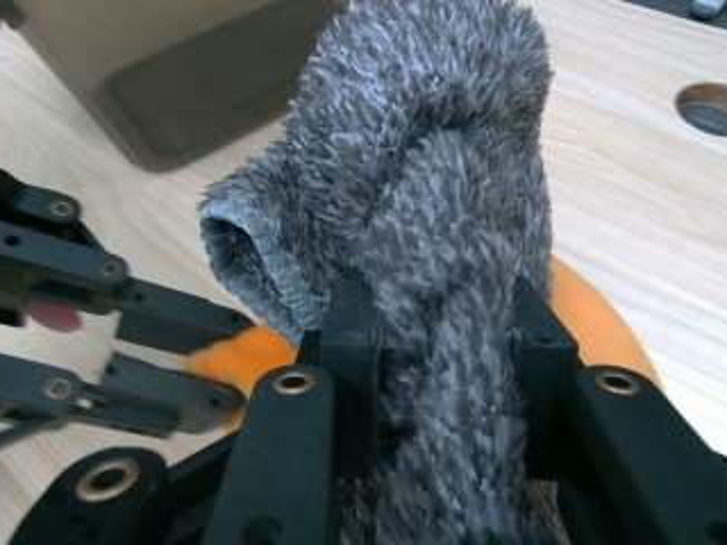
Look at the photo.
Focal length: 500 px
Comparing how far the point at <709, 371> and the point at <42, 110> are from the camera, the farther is the point at <42, 110>.
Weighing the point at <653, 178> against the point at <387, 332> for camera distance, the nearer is the point at <387, 332>.
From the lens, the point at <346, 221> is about 9 cm away.
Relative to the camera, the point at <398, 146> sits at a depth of 9 cm.
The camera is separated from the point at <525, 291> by 8 cm.
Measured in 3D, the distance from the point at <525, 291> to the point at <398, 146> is 3 cm.
